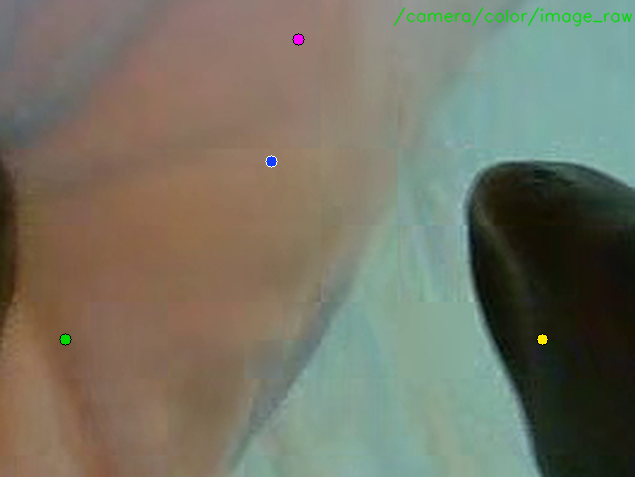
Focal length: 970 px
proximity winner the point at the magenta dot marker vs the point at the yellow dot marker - The point at the yellow dot marker
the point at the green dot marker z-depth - 4.2 in
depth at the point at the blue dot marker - 4.7 in
